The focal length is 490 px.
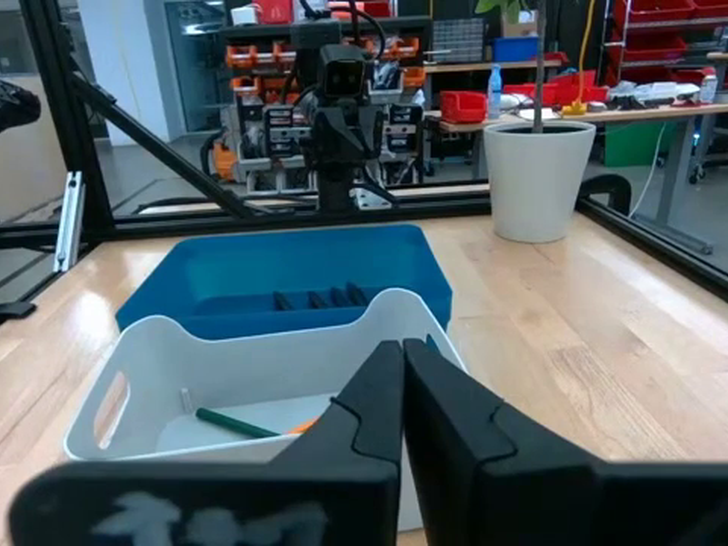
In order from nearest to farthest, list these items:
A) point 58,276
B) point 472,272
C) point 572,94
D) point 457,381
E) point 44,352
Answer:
point 457,381 → point 44,352 → point 472,272 → point 58,276 → point 572,94

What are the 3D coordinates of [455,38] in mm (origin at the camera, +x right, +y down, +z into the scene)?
(653, -1673, 3508)

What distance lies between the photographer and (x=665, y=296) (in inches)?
18.93

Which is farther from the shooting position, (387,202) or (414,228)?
(387,202)

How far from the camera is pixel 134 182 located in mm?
4229

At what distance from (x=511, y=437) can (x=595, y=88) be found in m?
2.875

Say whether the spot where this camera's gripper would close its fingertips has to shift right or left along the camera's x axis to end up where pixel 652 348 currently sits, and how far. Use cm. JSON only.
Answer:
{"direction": "right", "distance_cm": 22.7}

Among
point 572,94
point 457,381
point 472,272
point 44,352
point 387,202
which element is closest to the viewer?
point 457,381

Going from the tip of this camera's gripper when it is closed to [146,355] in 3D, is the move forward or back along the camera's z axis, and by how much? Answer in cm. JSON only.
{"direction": "forward", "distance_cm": 20.3}

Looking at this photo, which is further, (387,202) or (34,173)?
(34,173)

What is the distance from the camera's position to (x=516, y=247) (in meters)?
0.618

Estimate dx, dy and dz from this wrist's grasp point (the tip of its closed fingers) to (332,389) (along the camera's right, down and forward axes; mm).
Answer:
(-31, 67, 252)

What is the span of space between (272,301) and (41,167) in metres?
4.108

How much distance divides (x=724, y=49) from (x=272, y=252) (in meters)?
4.317

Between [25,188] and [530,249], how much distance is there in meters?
4.108

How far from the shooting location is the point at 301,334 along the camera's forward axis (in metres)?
0.342

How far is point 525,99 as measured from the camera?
8.147 ft

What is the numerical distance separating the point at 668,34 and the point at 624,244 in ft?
14.173

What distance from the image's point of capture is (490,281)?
1.755ft

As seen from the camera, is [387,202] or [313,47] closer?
[313,47]

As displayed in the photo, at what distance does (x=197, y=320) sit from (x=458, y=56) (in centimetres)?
366.7

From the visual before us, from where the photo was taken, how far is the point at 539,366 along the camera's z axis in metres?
0.388

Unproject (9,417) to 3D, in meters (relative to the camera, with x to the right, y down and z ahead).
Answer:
(-0.264, 0.108, 0.354)

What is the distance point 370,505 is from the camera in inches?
1.38

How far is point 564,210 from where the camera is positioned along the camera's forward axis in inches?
24.22

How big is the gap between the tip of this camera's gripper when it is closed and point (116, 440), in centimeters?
20.9

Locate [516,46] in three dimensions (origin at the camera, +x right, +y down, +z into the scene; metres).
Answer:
(1.080, -1.611, 3.497)
